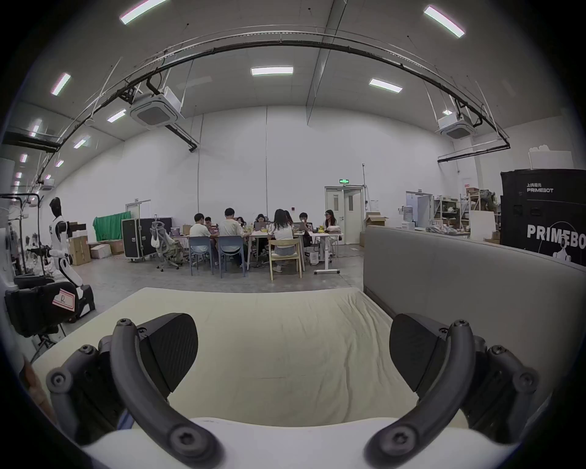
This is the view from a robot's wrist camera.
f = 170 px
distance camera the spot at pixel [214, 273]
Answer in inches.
132.0 in from the camera.
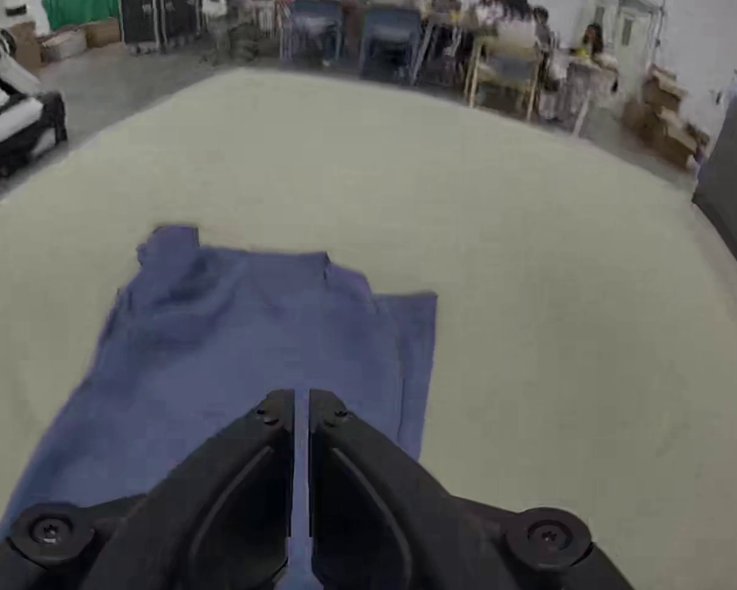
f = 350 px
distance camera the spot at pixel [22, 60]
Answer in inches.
108.9 in from the camera.
